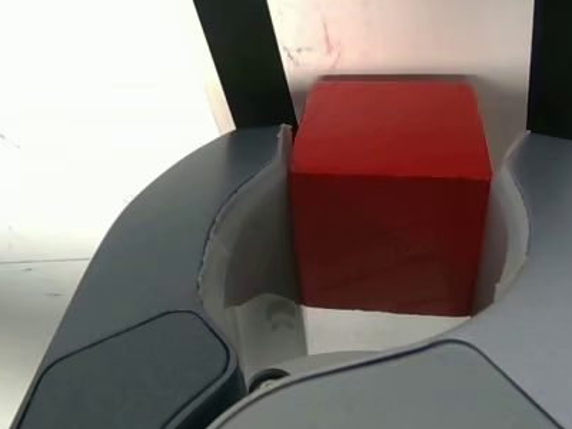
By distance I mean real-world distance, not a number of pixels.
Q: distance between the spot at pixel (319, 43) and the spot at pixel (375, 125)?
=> The spot at pixel (375, 125) lies at a distance from the spot at pixel (319, 43) of about 3.2 centimetres.
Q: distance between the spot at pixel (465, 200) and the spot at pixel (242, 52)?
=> The spot at pixel (242, 52) lies at a distance from the spot at pixel (465, 200) of about 7.1 centimetres.
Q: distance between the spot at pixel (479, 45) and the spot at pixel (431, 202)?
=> The spot at pixel (431, 202) lies at a distance from the spot at pixel (479, 45) of about 5.1 centimetres.
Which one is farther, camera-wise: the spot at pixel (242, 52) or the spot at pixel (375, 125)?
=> Comparing the spot at pixel (375, 125) and the spot at pixel (242, 52), the more distant object is the spot at pixel (242, 52).
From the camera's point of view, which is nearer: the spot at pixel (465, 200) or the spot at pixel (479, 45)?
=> Of the spot at pixel (465, 200) and the spot at pixel (479, 45), the one in front from the camera's view is the spot at pixel (465, 200).
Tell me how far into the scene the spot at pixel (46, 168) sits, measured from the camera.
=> From the viewpoint of this photo, the spot at pixel (46, 168) is 18.2 centimetres away.
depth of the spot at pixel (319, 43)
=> In this image, the depth of the spot at pixel (319, 43) is roughly 13.8 centimetres.
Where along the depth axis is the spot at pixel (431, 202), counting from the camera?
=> The camera depth at the spot at pixel (431, 202) is 10.7 centimetres.
